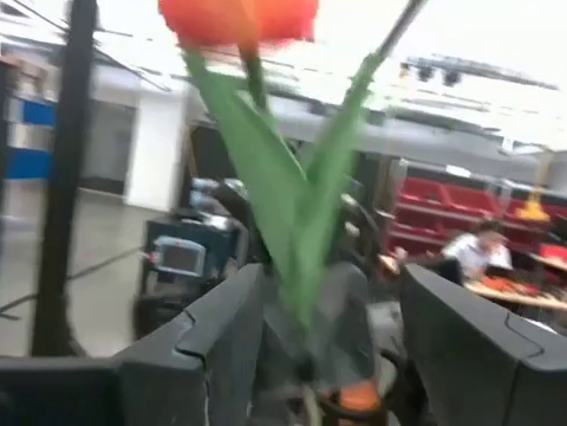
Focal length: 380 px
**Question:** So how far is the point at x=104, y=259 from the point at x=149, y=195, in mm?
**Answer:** They're about 1360 mm apart.

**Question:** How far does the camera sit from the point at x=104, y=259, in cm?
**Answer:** Close to 407.9 cm.

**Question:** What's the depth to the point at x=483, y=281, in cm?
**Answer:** Roughly 304.0 cm from the viewpoint.

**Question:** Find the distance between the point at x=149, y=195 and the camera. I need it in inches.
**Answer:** The camera is 205.7 in from the point at x=149, y=195.

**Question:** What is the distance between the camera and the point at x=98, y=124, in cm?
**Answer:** Around 514.0 cm.

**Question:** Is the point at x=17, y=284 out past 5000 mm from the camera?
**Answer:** no

